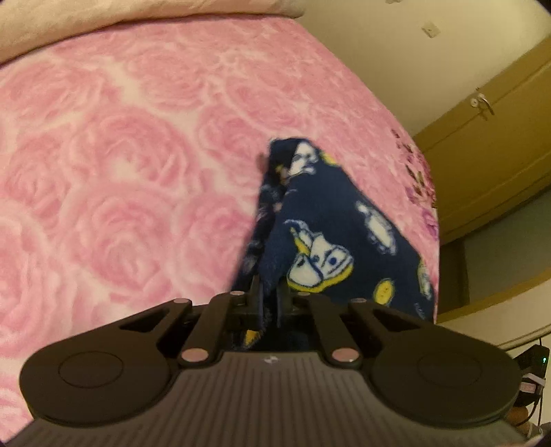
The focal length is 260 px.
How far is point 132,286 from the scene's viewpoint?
0.525 ft

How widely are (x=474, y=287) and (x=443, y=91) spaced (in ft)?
6.148

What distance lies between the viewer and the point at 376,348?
0.223 ft

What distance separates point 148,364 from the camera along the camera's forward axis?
5.5 centimetres

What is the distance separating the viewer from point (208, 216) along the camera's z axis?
0.742 ft

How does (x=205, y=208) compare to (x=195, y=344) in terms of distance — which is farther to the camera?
(x=205, y=208)

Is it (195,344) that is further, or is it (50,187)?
(50,187)

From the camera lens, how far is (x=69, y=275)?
134mm

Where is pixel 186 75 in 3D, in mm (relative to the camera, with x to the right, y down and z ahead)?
(-110, -197, 280)

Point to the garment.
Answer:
(331, 220)

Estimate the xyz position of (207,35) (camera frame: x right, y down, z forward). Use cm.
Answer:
(-11.2, -34.0, 35.6)

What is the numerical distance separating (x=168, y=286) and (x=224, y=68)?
1.063 feet

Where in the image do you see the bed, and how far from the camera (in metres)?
(121, 144), 0.197 metres

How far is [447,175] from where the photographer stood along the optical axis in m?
1.155

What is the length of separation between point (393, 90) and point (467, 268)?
6.535 ft

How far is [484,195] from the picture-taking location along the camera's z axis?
43.08 inches

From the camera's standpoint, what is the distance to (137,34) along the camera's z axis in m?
0.257

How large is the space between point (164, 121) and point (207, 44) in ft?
0.727

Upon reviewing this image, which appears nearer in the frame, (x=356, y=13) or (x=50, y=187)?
(x=50, y=187)
